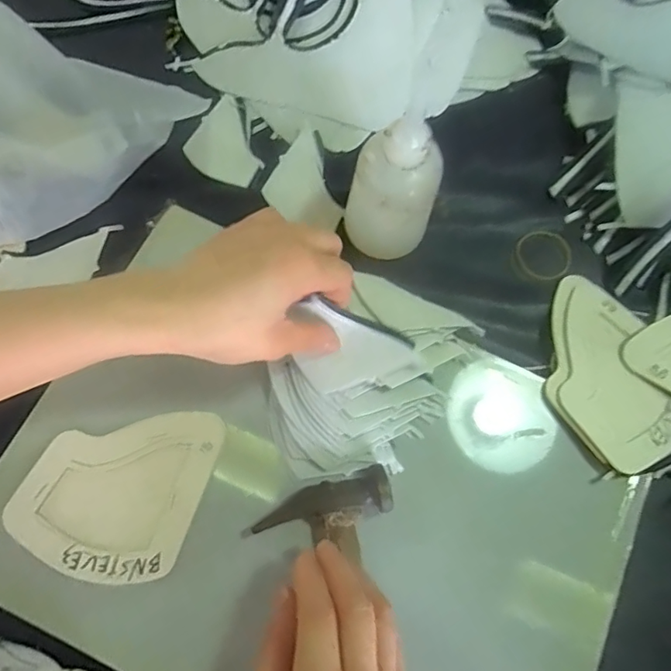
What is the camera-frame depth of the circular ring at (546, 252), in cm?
43.7
